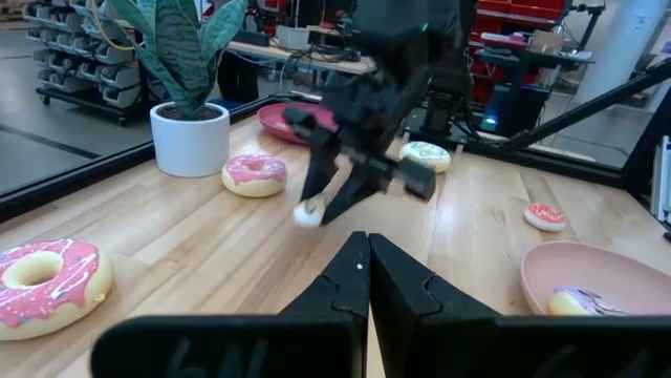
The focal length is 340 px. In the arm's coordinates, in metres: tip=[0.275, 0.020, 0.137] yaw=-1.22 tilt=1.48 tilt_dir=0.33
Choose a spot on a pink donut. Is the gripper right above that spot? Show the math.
Pink donut: at (55, 272)
Spot straight below the gripper: below the image
Offset right in the image ≈ -0.198 m
Offset up in the image ≈ 0.107 m
Image right, in the arm's axes = (cos(yaw), sin(yaw)) = (cos(-1.22), sin(-1.22)) = (0.344, -0.939)
Image up, in the arm's axes = (-sin(yaw), cos(yaw)) = (0.939, 0.344)
Move = offset right × image right + offset up × image up = -0.198 × (0.344, -0.939) + 0.107 × (0.939, 0.344) = (0.032, 0.223) m
Target = tip + move = (0.275, 0.020) + (0.032, 0.223) = (0.307, 0.243) m
Distance to move = √(0.032² + 0.223²) = 0.225 m
Lined up (within 0.02 m)? 0.225 ≥ 0.02, so no
